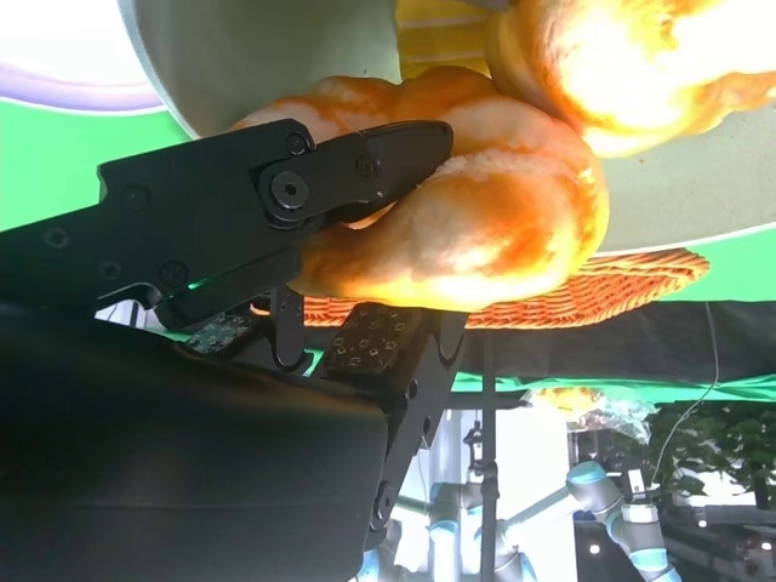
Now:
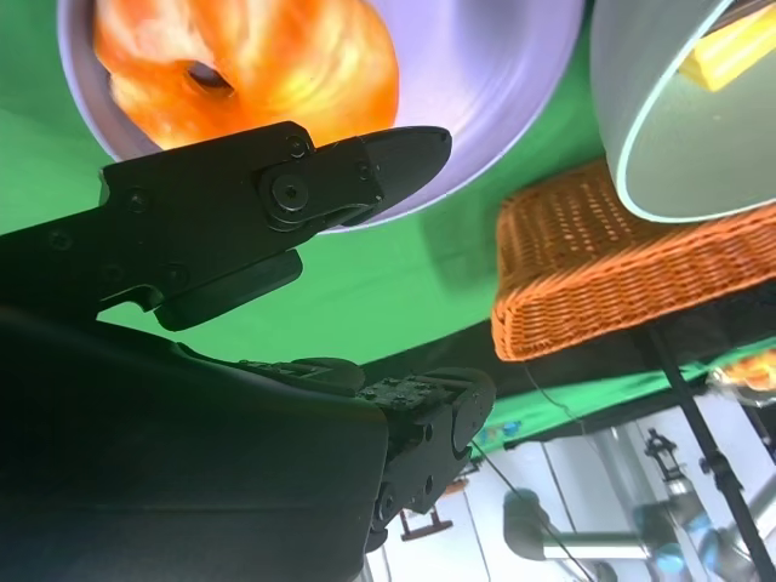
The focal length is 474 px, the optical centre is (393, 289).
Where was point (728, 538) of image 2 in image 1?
[501, 528]
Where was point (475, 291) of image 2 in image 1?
hidden
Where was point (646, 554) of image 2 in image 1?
[427, 524]
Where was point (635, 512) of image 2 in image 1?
[434, 487]
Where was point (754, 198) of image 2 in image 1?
hidden
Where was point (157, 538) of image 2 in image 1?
on the gripper
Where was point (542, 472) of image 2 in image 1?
hidden
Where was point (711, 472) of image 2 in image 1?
[482, 476]
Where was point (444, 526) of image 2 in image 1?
hidden
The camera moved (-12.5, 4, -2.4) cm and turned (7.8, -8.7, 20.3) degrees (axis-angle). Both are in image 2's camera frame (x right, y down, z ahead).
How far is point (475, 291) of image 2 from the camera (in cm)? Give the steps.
Match in image 1: hidden, so can't triangulate
Depth by eye ≈ 48.9 cm
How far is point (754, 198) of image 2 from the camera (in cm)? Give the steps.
Match in image 1: hidden, so can't triangulate
Depth by eye ≈ 23.2 cm
